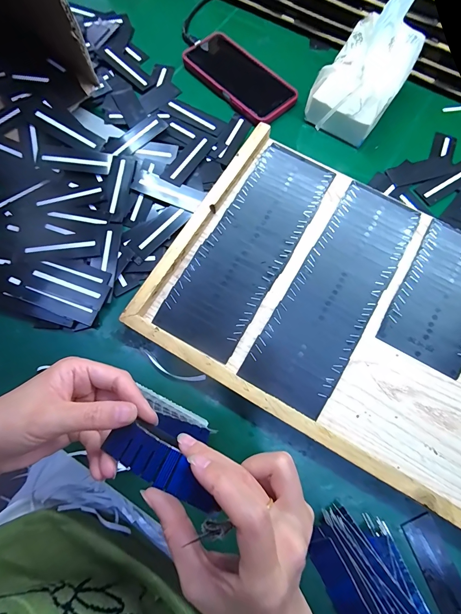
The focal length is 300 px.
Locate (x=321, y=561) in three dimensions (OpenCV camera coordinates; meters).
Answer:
(0.082, 0.228, 0.269)

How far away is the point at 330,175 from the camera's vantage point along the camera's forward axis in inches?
15.02

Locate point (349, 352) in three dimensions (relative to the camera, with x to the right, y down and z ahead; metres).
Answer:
(0.126, 0.047, 0.317)

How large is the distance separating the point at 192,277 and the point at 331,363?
0.174 meters

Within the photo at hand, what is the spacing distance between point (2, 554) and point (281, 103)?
63.3 centimetres

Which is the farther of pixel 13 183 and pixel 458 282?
pixel 13 183

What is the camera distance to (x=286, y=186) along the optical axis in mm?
372

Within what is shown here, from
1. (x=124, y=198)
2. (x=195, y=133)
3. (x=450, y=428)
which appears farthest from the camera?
(x=195, y=133)

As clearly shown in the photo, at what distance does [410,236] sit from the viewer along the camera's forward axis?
1.164 feet

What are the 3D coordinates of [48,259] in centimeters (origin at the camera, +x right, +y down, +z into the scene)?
(-20.4, -5.4, 34.4)

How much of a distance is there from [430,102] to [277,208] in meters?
0.310

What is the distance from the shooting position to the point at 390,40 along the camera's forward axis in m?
0.358

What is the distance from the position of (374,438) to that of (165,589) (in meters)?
0.258

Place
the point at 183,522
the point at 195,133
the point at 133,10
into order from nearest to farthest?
the point at 183,522 → the point at 195,133 → the point at 133,10

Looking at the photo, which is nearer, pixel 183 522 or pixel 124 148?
pixel 183 522

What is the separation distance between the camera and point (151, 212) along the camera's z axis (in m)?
0.366

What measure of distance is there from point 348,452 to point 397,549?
96 millimetres

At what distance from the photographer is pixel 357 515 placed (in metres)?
0.283

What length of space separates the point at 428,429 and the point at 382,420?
0.150 feet

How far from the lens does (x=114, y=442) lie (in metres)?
0.208

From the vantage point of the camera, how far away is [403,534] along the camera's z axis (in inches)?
10.96

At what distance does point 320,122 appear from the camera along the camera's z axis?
40.8cm

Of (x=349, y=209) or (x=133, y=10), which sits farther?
(x=133, y=10)
